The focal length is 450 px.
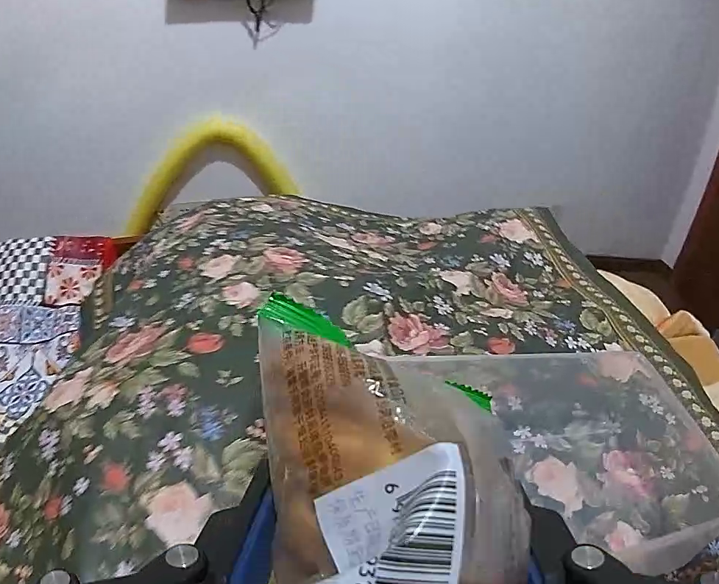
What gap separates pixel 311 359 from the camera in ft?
0.325

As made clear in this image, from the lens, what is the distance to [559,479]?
0.277m

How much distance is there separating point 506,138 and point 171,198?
3.651ft

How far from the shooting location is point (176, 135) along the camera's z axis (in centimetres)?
119.6

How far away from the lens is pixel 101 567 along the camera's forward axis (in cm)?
19.2

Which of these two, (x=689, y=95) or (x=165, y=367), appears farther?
(x=689, y=95)

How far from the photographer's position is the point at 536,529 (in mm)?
77

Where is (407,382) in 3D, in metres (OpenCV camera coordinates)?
(0.010, 0.020, 0.098)

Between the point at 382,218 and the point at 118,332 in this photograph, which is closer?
the point at 118,332

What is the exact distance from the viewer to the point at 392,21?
116.2cm

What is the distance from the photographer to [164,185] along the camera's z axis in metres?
1.243

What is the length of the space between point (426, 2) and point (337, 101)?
412 mm

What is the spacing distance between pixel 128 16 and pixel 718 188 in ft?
7.760

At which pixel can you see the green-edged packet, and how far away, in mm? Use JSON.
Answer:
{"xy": [379, 504], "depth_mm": 74}

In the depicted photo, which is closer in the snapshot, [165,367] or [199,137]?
[165,367]

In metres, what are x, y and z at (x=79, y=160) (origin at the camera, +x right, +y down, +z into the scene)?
(-0.835, -0.420, 1.133)

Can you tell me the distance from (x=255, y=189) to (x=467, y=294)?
1026mm

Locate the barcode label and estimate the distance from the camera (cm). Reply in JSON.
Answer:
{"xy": [414, 554], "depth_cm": 6.5}

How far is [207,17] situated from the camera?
103.3cm
